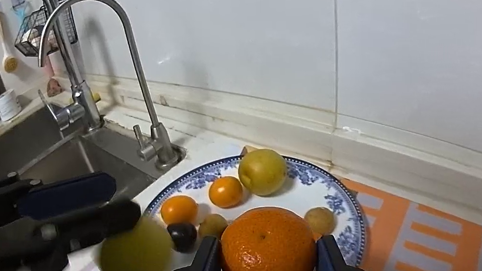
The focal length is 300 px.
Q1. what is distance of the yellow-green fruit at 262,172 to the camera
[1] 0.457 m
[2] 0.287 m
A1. [2]

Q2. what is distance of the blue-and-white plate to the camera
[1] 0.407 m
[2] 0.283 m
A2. [2]

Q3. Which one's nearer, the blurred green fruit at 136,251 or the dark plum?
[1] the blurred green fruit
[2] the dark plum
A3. [1]

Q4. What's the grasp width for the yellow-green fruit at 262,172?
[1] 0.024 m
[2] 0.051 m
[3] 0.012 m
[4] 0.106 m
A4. [2]

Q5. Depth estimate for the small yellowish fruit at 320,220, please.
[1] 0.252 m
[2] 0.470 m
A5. [1]

